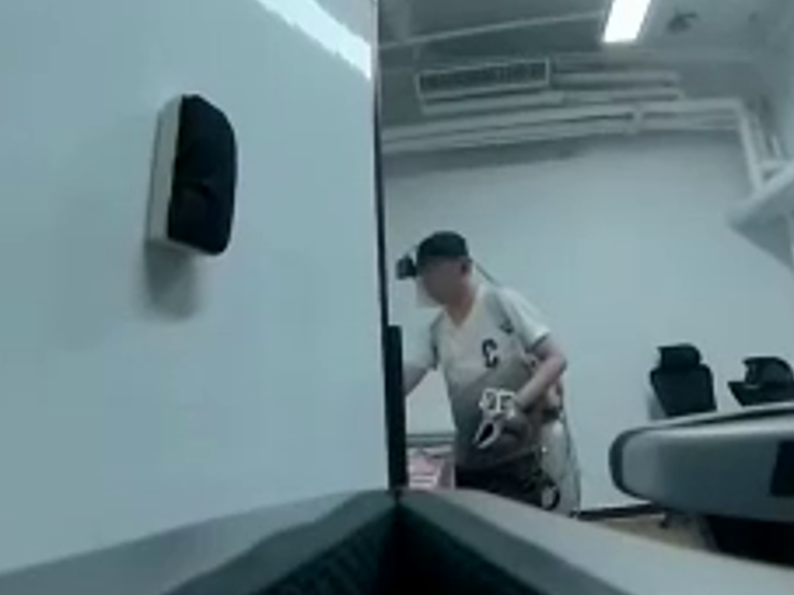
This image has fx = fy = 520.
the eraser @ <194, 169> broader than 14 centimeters no
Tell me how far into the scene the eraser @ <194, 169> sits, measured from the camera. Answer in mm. 341 millimeters
